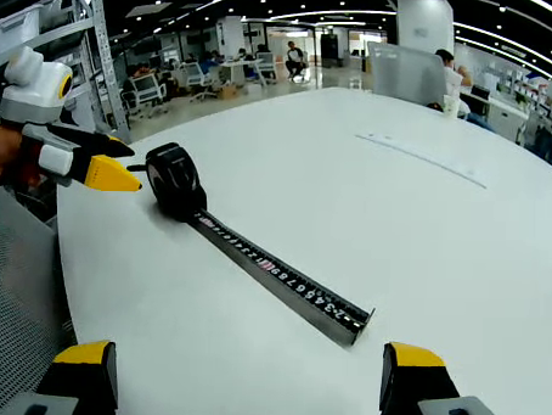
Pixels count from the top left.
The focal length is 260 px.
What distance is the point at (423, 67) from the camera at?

97.2 centimetres.

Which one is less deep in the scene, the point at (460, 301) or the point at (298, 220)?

The point at (460, 301).

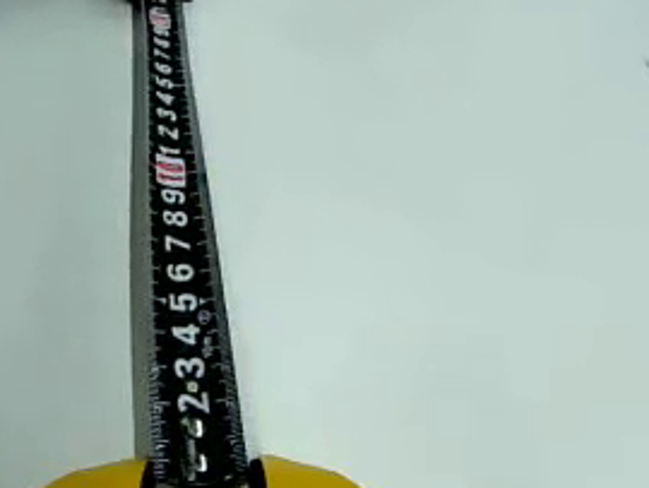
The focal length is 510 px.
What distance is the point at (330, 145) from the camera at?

20.0 centimetres.

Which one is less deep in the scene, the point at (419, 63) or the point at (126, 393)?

The point at (126, 393).

